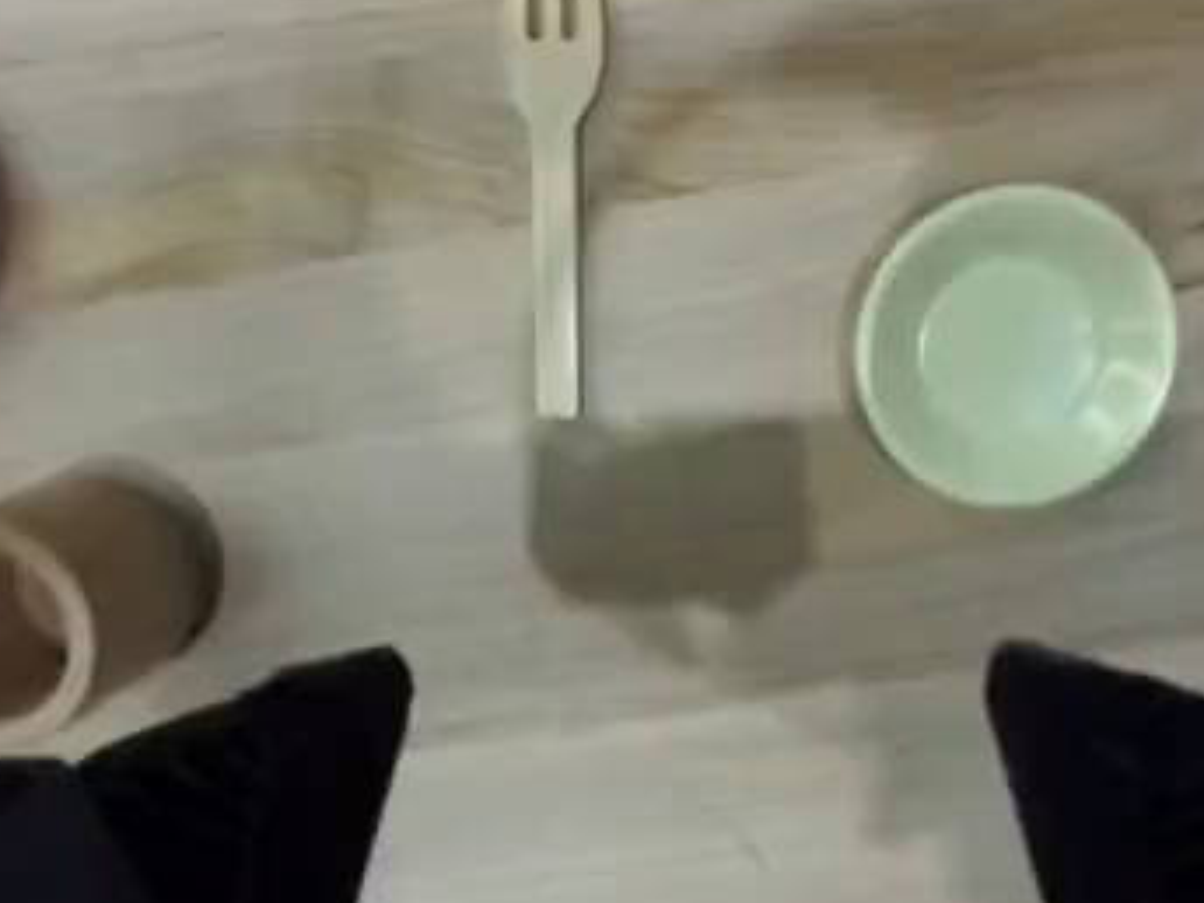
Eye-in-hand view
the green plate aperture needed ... 0.078m
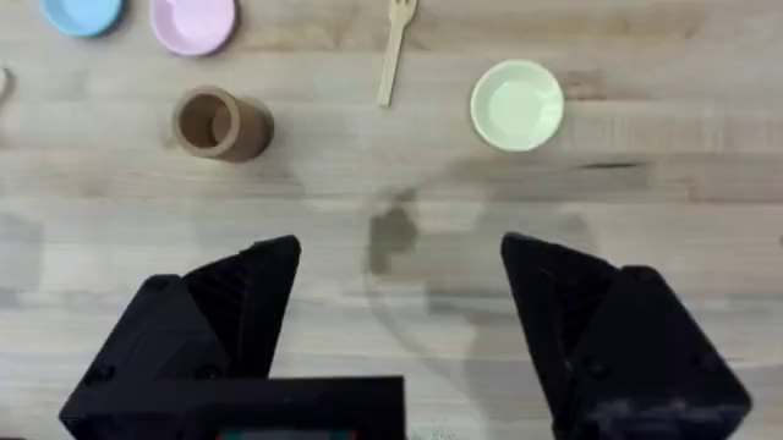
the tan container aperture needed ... 0.052m
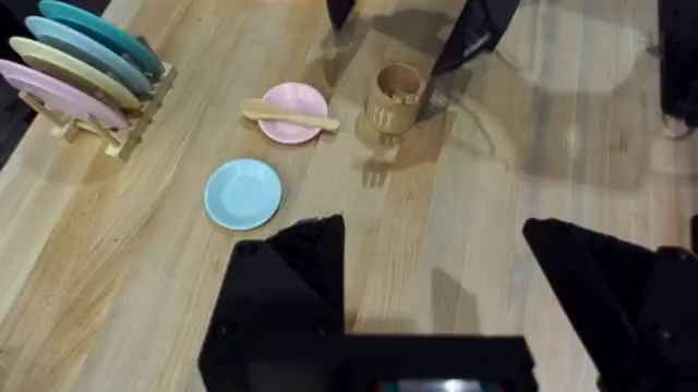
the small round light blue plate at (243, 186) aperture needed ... 0.078m
